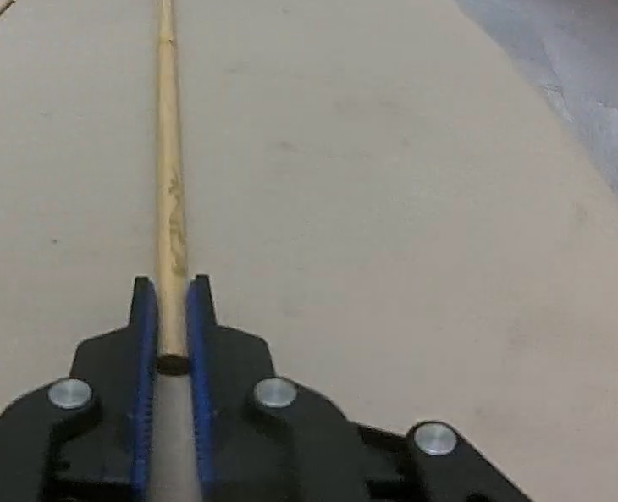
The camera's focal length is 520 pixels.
Checking: how far is the spot at pixel [482, 189] from my camera right now (cm)? 17.3 cm.
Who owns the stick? I can't tell from the photo.
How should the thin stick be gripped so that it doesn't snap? Gently, with light pressure.
Is the spot at pixel [47, 427] nearer to the point the photo was taken from than the spot at pixel [345, 181]? Yes.
what's the real distance the plain wooden chopstick at [167, 123] to the spot at pixel [345, 181]
(Unit: cm) 6.5 cm.
how about the plain wooden chopstick at [167, 123], is it farther than 10 cm from the camera Yes.
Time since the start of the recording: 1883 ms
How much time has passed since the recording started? 1883 ms have passed since the recording started.
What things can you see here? A thin wooden stick with a darker marking, a black gripper with blue pads, and a pale surface.
